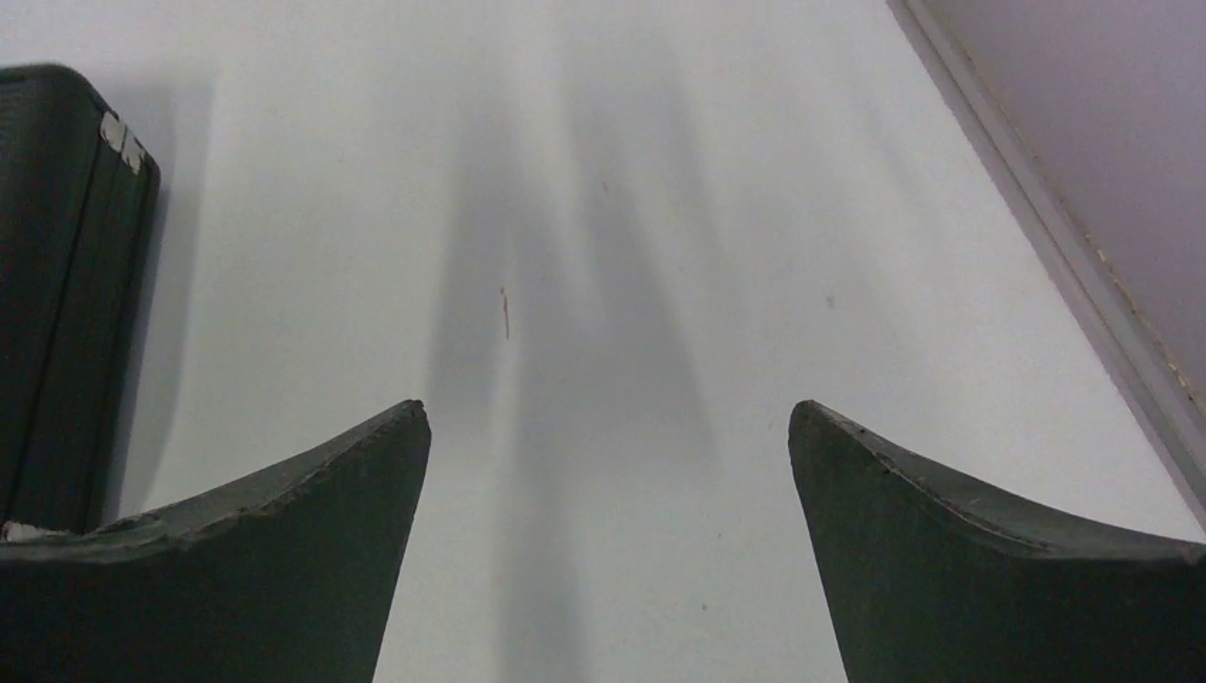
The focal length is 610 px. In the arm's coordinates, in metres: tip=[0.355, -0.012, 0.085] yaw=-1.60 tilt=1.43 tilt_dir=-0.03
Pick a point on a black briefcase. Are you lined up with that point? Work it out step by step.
Black briefcase: pixel (77, 167)
Going straight down, the gripper lands at: (605, 511)
Error right in the image ≈ -0.197 m
Error up in the image ≈ 0.111 m
Image right, in the arm's axes = (cos(yaw), sin(yaw)) = (cos(-1.60), sin(-1.60)) = (-0.029, -1.000)
Image up, in the arm's axes = (-sin(yaw), cos(yaw)) = (1.000, -0.029)
Move = error right * image right + error up * image up = -0.197 * (-0.029, -1.000) + 0.111 * (1.000, -0.029) = (0.117, 0.194) m
New position = tip + move = (0.355, -0.012) + (0.117, 0.194) = (0.472, 0.182) m
Distance to move = sqrt(0.117^2 + 0.194^2) = 0.227 m
Lined up (within 0.02 m)? 0.227 >= 0.02, so no
